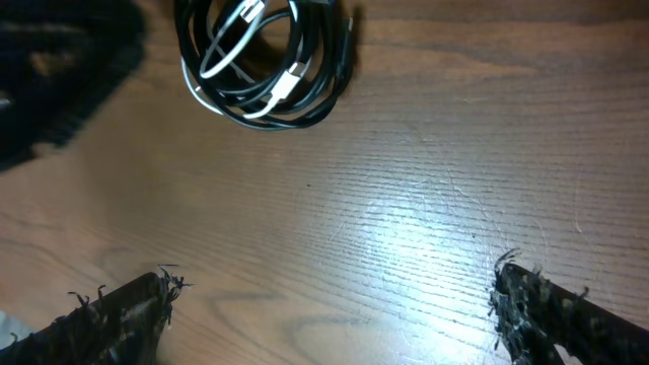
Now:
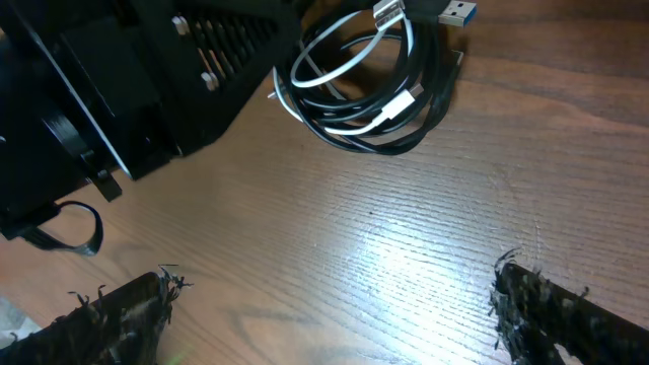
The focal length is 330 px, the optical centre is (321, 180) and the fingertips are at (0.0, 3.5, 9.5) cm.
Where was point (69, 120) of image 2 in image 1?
out of view
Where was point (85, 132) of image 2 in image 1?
out of view
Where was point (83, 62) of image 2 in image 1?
out of view
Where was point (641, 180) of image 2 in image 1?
[530, 119]
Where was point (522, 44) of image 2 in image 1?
[409, 2]
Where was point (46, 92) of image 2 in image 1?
out of view
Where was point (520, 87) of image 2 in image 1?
[415, 44]
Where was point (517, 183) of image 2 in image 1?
[428, 136]
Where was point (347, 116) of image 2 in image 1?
[255, 95]
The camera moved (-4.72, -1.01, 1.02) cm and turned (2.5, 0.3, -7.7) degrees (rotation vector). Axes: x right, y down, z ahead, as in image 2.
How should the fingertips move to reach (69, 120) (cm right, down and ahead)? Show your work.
Match in image 1: out of view, so can't triangulate
Depth by eye ~ 10.6 cm
Right of the camera = (x - centre x) * depth / focal length = (69 - 321) * 10.6 / 330 = -8.1 cm
Down from the camera = (y - centre y) * depth / focal length = (120 - 180) * 10.6 / 330 = -1.9 cm
Offset = (right, down, depth) - fingertips = (-8.1, -1.9, 10.6) - (0.0, 3.5, 9.5) = (-8.1, -5.4, 1.1) cm
Would closing now pinch that exact spot? no
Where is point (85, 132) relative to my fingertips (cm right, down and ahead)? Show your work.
Match in image 1: out of view, so can't triangulate
Depth by eye ~ 10.9 cm
Right of the camera = (x - centre x) * depth / focal length = (85 - 321) * 10.9 / 330 = -7.8 cm
Down from the camera = (y - centre y) * depth / focal length = (132 - 180) * 10.9 / 330 = -1.6 cm
Offset = (right, down, depth) - fingertips = (-7.8, -1.6, 10.9) - (0.0, 3.5, 9.5) = (-7.8, -5.1, 1.4) cm
Would closing now pinch that exact spot? no
